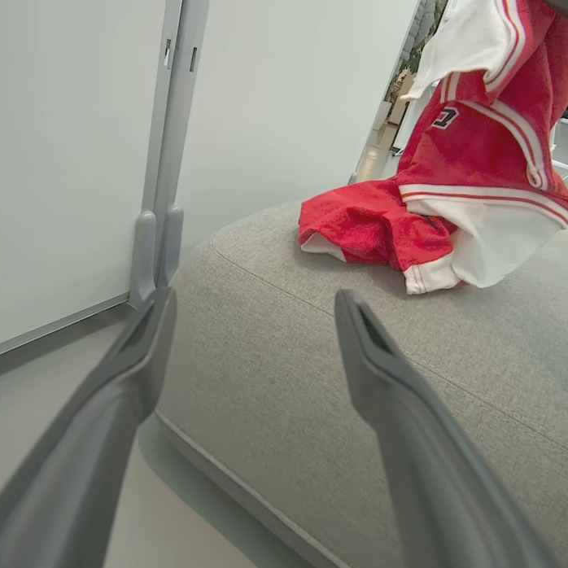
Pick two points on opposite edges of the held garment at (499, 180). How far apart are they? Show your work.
True size ≈ 16.5 cm
Edges: (418, 120), (563, 229)
Apparent size = √((563 − 418)² + (229 − 120)²) = 181 px
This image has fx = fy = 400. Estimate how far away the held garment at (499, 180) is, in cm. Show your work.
Depth = focal length × true size / apparent size = 400 × 16.5 / 181 = 36.5 cm
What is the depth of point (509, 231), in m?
0.356
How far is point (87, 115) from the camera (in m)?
0.508
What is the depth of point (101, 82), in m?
0.504
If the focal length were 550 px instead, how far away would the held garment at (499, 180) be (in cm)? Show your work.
Depth = focal length × true size / apparent size = 550 × 16.5 / 181 = 50.1 cm
